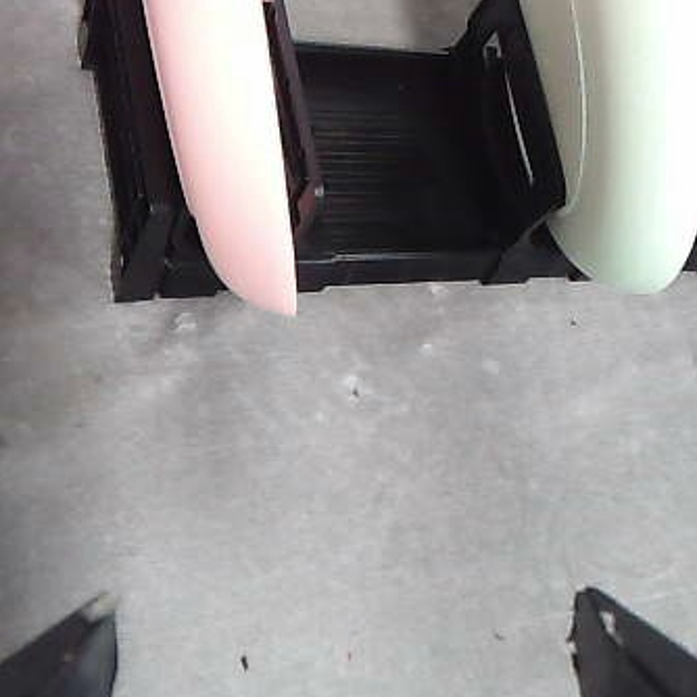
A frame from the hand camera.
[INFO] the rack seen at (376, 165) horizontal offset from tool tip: 1.3 centimetres to the right.
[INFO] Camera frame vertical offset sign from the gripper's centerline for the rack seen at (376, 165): Up.
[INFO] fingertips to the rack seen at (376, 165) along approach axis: 34.6 centimetres.
